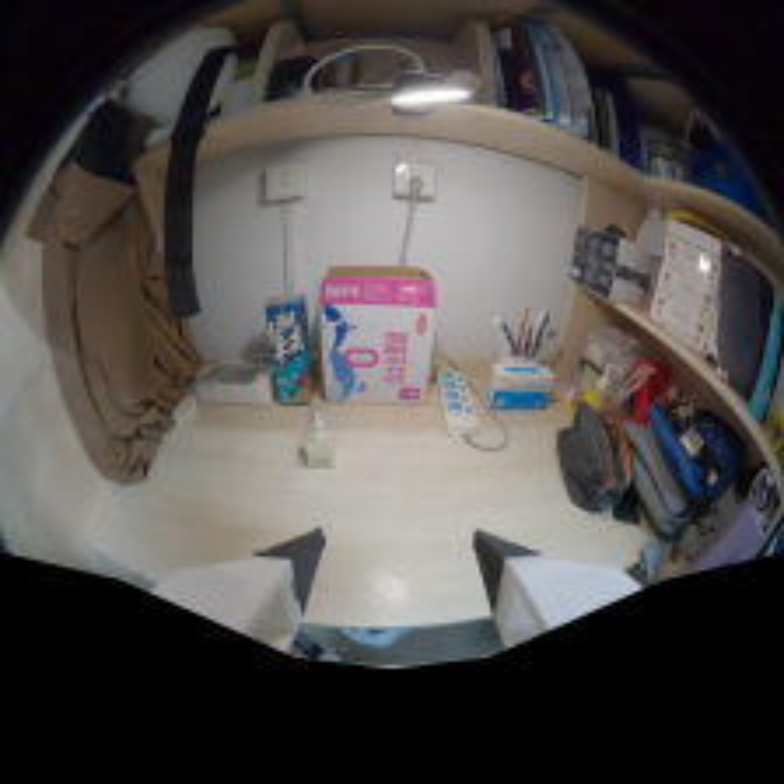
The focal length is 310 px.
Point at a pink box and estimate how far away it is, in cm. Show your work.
Position in the image: (379, 334)
Edge pixels: (320, 336), (432, 336)
Span in pixels = 432 − 320 = 112 px
Physical span ≈ 22.0 cm
Distance from the camera = focal length × physical span ÷ span in pixels = 310 × 22.0 ÷ 112 = 60.9 cm
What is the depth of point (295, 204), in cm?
58.1
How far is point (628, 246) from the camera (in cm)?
39.5
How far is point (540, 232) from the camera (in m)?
0.637
